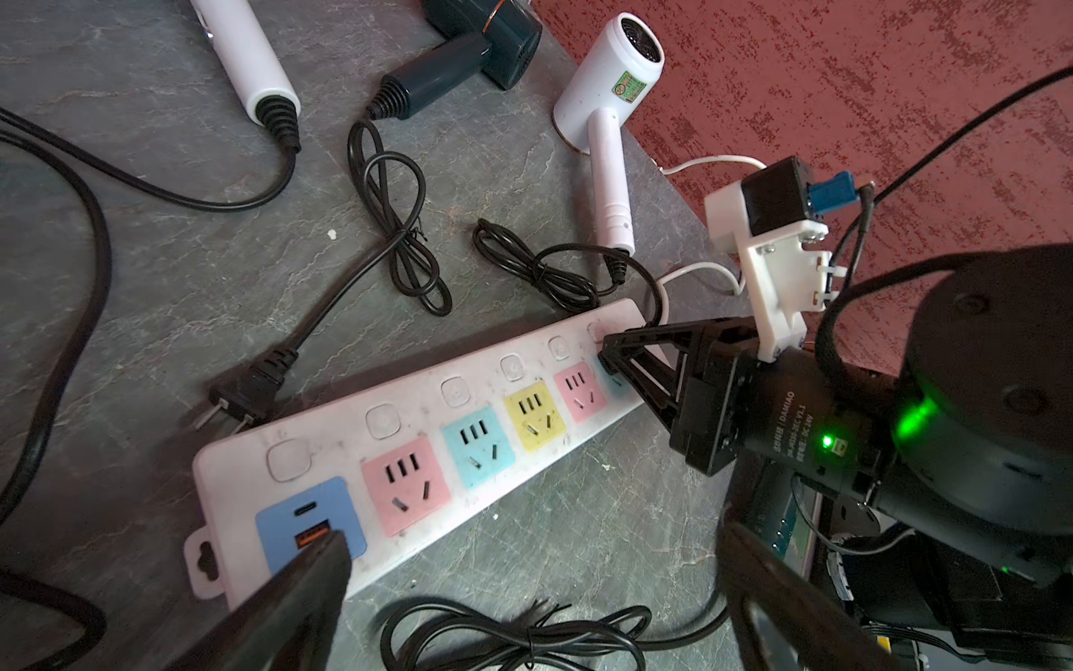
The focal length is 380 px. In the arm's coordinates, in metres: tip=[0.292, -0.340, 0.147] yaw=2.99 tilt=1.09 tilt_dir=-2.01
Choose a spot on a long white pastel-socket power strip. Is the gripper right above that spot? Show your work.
Long white pastel-socket power strip: pixel (393, 462)
Going straight down, the gripper lands at: (411, 565)
Gap right in the image ≈ -0.022 m
Gap up in the image ≈ 0.040 m
Image right, in the arm's axes = (cos(yaw), sin(yaw)) = (cos(2.99), sin(2.99)) = (-0.989, 0.151)
Image up, in the arm's axes = (-sin(yaw), cos(yaw)) = (-0.151, -0.989)
Move = gap right × image right + gap up × image up = -0.022 × (-0.989, 0.151) + 0.040 × (-0.151, -0.989) = (0.016, -0.043) m
Target = tip + move = (0.292, -0.340) + (0.016, -0.043) = (0.308, -0.383) m
Distance to move = √(0.016² + (-0.043)²) = 0.046 m
Lined up (within 0.02 m)? 0.046 ≥ 0.02, so no
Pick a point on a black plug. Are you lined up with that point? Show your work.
Black plug: pixel (243, 397)
Going straight down, the gripper lands at: (411, 565)
Gap right in the image ≈ -0.094 m
Gap up in the image ≈ 0.066 m
Image right, in the arm's axes = (cos(yaw), sin(yaw)) = (cos(2.99), sin(2.99)) = (-0.989, 0.151)
Image up, in the arm's axes = (-sin(yaw), cos(yaw)) = (-0.151, -0.989)
Move = gap right × image right + gap up × image up = -0.094 × (-0.989, 0.151) + 0.066 × (-0.151, -0.989) = (0.083, -0.079) m
Target = tip + move = (0.292, -0.340) + (0.083, -0.079) = (0.375, -0.419) m
Distance to move = √(0.083² + (-0.079)²) = 0.115 m
Lined up (within 0.02 m)? 0.115 ≥ 0.02, so no
